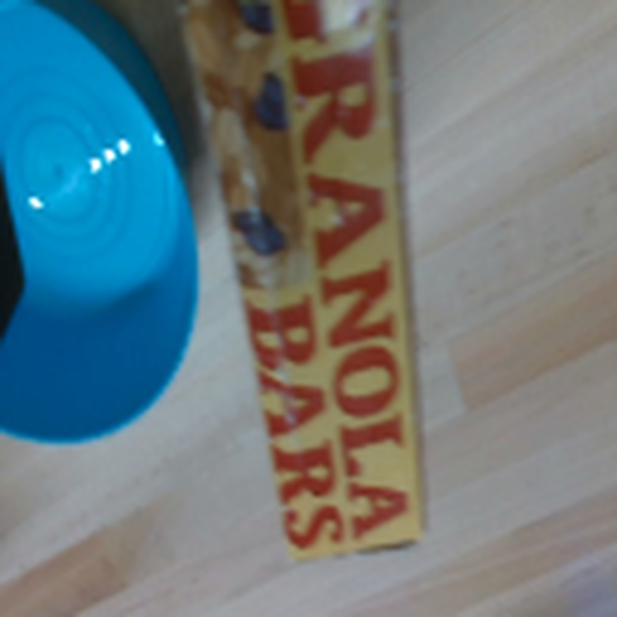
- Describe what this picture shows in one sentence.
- A yellow granola bars package with red lettering lies on a wooden surface next to a shiny blue bowl.
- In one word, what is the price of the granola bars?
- Unknown
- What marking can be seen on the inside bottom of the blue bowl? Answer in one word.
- Rings
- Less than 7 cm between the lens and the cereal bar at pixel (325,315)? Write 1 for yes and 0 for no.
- 0
